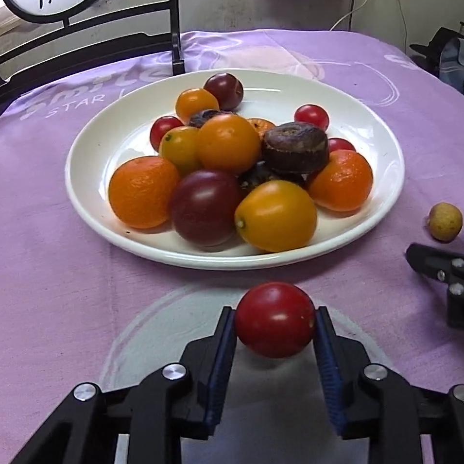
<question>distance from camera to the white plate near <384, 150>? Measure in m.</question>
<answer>0.218 m</answer>
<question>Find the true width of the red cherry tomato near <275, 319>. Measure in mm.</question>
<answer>29 mm</answer>
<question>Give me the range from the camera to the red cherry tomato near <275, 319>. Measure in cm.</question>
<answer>10.3 cm</answer>
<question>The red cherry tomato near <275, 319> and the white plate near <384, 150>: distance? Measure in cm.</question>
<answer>17.6 cm</answer>
